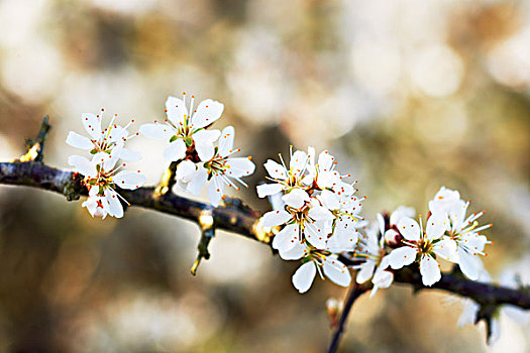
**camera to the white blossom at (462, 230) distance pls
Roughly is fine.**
134 millimetres

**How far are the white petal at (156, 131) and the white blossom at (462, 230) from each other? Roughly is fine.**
58 millimetres

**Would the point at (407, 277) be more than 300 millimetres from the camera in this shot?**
nope

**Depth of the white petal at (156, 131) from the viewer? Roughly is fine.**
123 millimetres

